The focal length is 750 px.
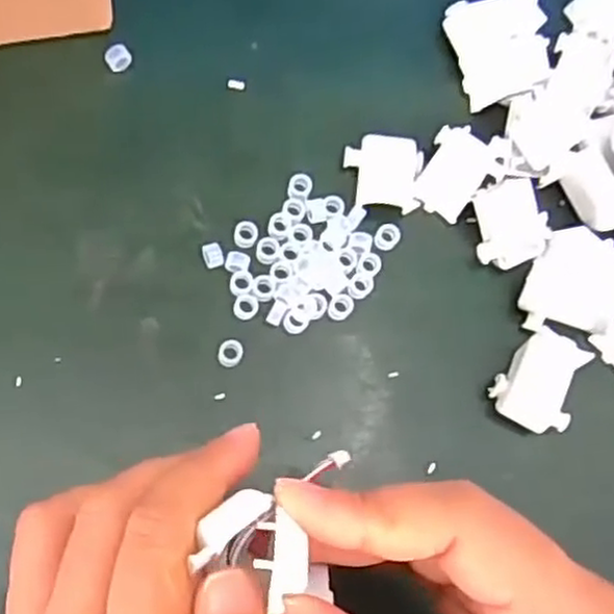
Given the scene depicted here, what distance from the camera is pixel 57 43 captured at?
30.3 cm

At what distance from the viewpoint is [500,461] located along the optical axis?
28.2 centimetres

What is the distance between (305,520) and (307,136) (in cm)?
17.3

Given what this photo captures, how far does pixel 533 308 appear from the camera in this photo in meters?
0.301

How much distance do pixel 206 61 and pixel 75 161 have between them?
0.067 metres

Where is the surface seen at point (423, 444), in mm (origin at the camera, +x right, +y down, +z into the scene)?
(42, 53, 281)

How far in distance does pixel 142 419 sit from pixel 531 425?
0.142m

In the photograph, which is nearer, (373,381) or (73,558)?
(73,558)

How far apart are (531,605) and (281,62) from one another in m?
0.228

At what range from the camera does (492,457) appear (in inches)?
11.10

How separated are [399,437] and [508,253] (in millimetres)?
82

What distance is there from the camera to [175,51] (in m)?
0.311

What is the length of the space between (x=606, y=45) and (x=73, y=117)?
8.31 inches

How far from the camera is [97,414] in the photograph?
261 mm

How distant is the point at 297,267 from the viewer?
289 mm

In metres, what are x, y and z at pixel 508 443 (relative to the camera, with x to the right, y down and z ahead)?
(0.072, 0.052, 0.284)

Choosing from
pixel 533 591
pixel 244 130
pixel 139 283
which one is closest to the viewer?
pixel 533 591

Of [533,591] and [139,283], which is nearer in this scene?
[533,591]

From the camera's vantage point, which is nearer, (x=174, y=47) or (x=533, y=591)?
(x=533, y=591)

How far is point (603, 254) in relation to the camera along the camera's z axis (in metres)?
0.309

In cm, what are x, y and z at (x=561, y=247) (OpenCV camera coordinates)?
(9.3, -1.9, 30.7)

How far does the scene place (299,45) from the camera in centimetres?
32.2

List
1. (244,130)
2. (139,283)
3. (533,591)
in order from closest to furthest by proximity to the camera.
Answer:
1. (533,591)
2. (139,283)
3. (244,130)
